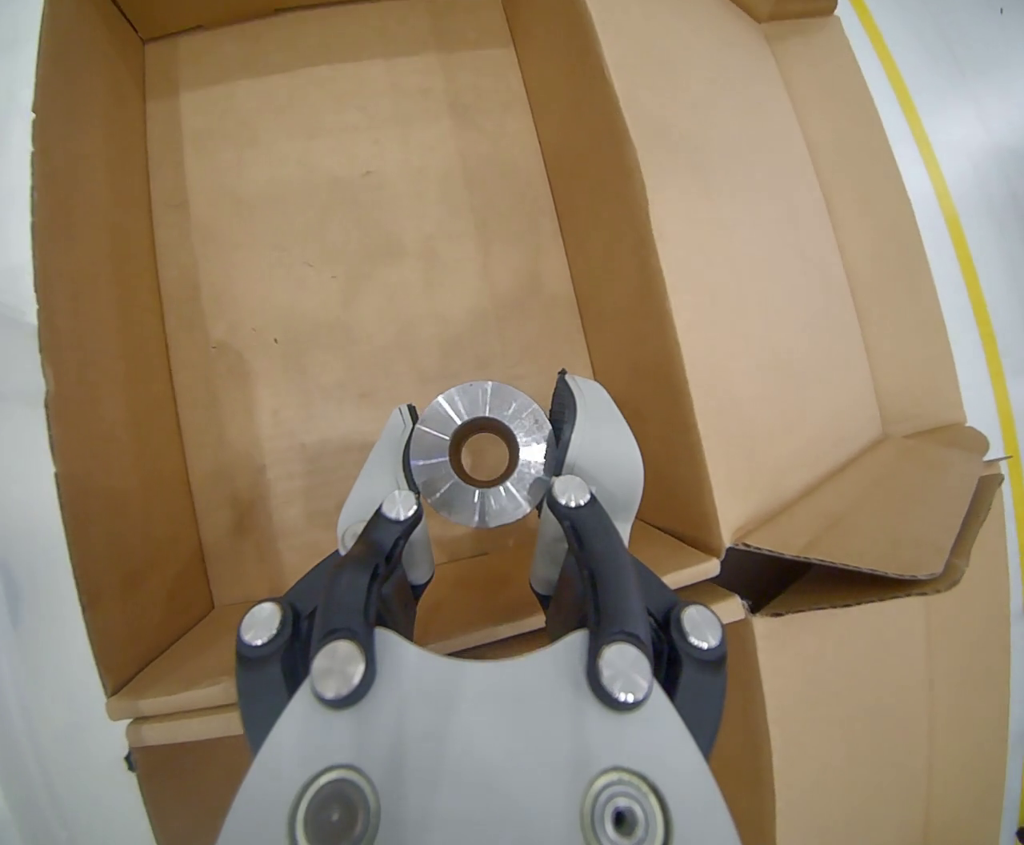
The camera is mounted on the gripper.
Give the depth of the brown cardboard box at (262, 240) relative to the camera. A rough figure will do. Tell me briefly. Depth: 185mm.
